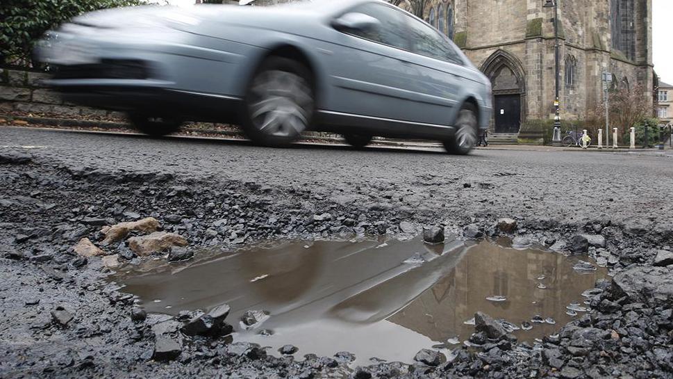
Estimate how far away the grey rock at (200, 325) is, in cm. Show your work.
Edges: (185, 334), (214, 318)
Physical size ≈ 9.8 cm
Size in the image = √((214 - 185)² + (334 - 318)²) = 33 px
Focal length ≈ 510 px
Depth = focal length × physical size / size in the image = 510 × 9.8 / 33 = 151.5 cm
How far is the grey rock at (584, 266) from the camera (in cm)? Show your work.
Edges: (573, 266), (596, 268)
Physical size ≈ 10.5 cm
Size in the image = √((596 - 573)² + (268 - 266)²) = 23 px
Depth = focal length × physical size / size in the image = 510 × 10.5 / 23 = 232.8 cm
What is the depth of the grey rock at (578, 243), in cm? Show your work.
Edges: (568, 243), (588, 243)
Physical size ≈ 10.4 cm
Size in the image = 588 - 568 = 20 px
Depth = focal length × physical size / size in the image = 510 × 10.4 / 20 = 265.2 cm
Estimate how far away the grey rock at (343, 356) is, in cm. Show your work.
Edges: (334, 354), (355, 358)
Physical size ≈ 6.0 cm
Size in the image = √((355 - 334)² + (358 - 354)²) = 21 px
Depth = focal length × physical size / size in the image = 510 × 6.0 / 21 = 145.7 cm
